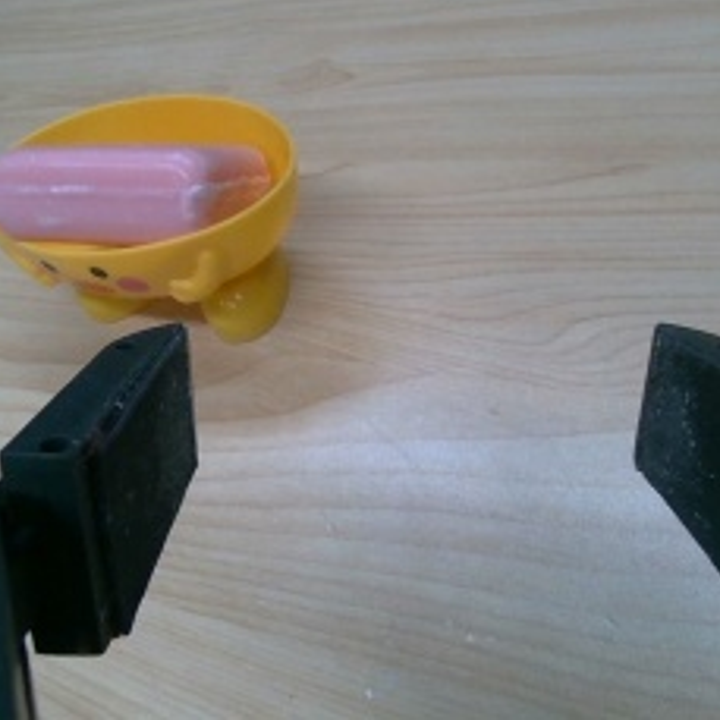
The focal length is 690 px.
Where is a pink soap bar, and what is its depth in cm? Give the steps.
Location: (80, 193)
Opposite edges: (127, 146), (127, 243)
Apparent size = 243 − 146 = 97 px
Actual size ≈ 2.8 cm
Distance = focal length × actual size ÷ apparent size = 690 × 2.8 ÷ 97 = 19.9 cm
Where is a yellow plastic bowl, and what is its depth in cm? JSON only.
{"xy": [215, 268], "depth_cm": 20.4}
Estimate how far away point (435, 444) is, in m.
0.197
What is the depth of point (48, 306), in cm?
28.1
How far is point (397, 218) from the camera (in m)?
0.256
